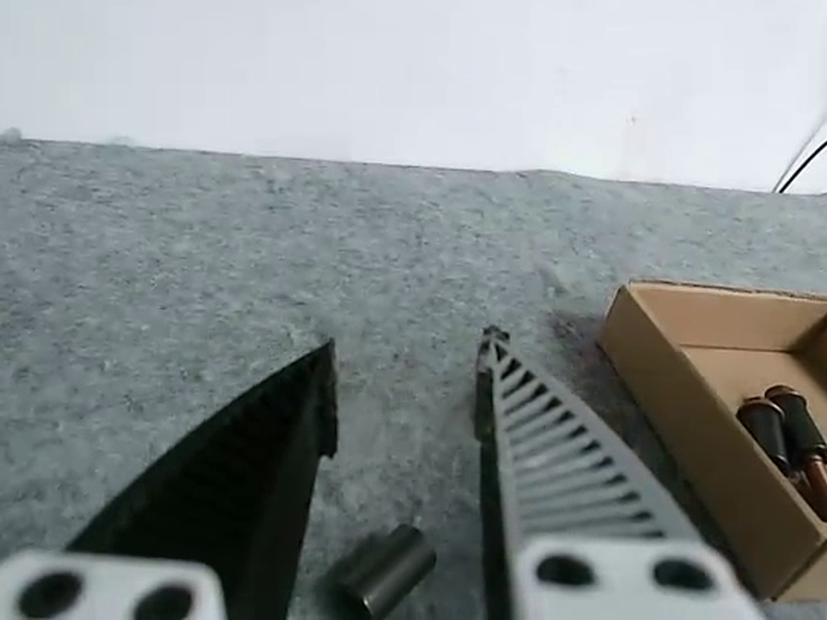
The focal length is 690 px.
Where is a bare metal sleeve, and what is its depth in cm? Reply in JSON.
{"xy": [379, 572], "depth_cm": 21.7}
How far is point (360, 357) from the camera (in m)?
0.316
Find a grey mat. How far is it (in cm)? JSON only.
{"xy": [118, 287], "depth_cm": 32.1}
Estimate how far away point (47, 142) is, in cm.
41.3
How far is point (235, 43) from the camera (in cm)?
42.1
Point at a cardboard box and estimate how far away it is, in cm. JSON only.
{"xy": [680, 369], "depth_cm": 30.7}
